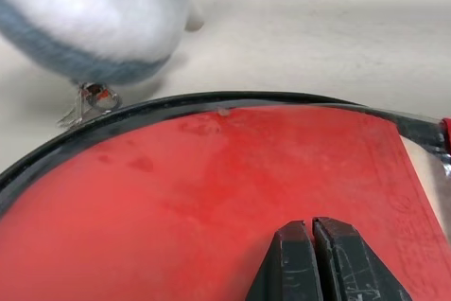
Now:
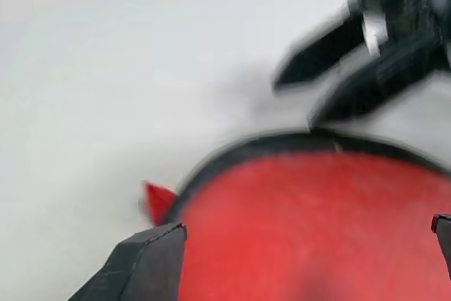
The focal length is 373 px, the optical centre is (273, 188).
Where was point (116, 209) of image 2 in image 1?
out of view
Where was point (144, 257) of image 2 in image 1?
on the gripper
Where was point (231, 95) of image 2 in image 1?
hidden
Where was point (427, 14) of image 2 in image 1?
out of view
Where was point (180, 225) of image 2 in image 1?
on the gripper
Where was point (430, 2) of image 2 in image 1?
out of view
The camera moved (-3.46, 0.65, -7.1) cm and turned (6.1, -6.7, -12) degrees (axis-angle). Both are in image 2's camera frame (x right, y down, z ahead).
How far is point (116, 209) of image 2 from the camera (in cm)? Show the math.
In image 1: out of view, so can't triangulate
Depth: about 19.5 cm
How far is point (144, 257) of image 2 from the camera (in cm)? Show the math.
In image 1: it moves with the camera, so can't triangulate
Depth: about 7.4 cm
